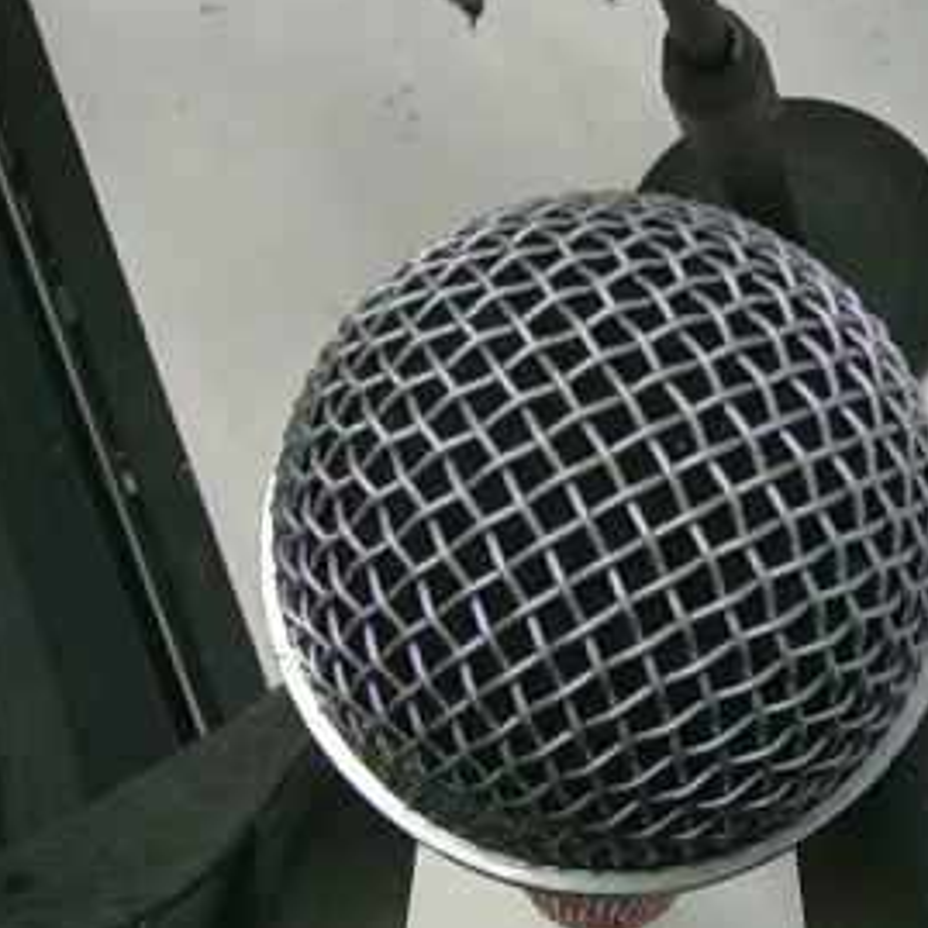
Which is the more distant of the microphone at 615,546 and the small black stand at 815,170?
The small black stand.
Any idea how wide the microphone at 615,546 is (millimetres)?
52 millimetres.
